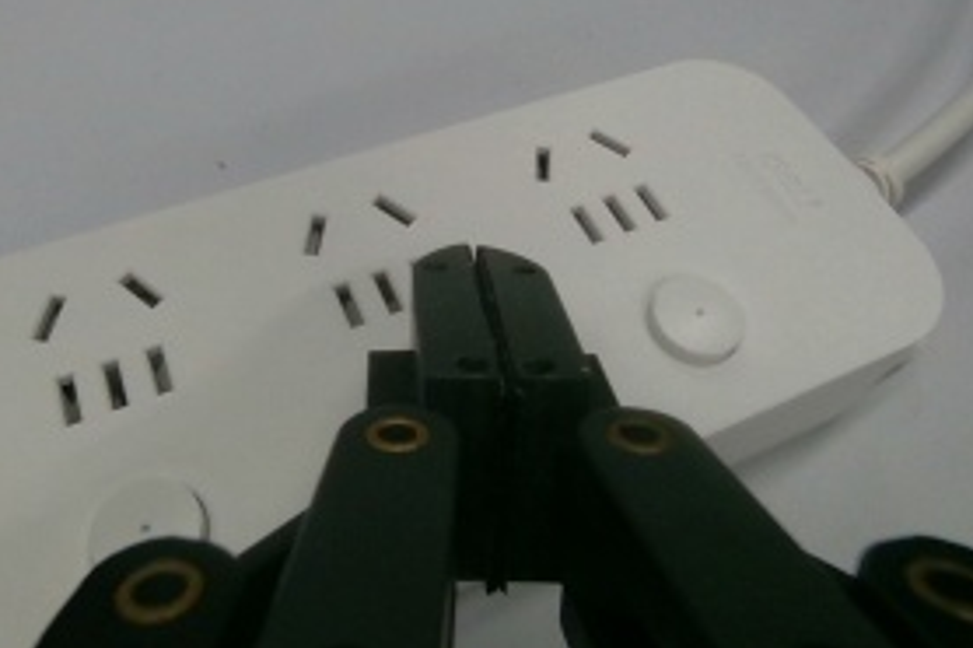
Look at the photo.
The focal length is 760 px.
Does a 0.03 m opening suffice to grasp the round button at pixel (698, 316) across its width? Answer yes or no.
Yes
